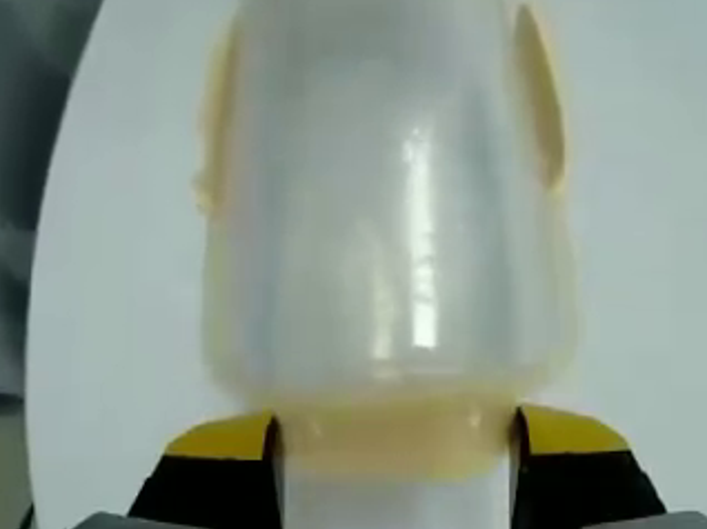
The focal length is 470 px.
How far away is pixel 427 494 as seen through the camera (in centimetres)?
18.5

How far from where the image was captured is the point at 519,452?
8.9cm

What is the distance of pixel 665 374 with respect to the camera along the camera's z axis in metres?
0.191

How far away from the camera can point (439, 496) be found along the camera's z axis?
0.605 feet

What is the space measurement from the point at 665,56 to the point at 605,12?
2.06 inches

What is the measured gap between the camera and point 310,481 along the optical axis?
189mm

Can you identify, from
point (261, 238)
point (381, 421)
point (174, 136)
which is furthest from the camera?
point (174, 136)

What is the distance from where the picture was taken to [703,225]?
210mm

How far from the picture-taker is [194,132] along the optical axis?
0.234m

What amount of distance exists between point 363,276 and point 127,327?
121 millimetres

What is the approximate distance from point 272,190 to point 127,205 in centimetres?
9.1

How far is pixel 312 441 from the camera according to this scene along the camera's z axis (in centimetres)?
12.1

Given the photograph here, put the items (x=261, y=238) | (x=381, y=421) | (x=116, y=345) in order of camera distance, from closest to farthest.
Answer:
(x=381, y=421)
(x=261, y=238)
(x=116, y=345)

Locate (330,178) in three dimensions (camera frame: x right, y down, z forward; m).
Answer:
(-0.010, -0.035, 0.190)

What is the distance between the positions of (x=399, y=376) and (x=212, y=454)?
0.087 metres

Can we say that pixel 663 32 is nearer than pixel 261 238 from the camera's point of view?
No

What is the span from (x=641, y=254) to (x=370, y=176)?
14.4cm

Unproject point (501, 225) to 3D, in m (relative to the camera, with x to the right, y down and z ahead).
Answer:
(0.059, -0.015, 0.181)

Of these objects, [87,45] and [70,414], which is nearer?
[70,414]

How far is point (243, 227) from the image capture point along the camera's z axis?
19.0cm

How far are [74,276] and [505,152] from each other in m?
0.222

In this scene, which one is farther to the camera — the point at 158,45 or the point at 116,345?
the point at 158,45

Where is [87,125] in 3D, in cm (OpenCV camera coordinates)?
(-16.0, -7.5, 23.9)
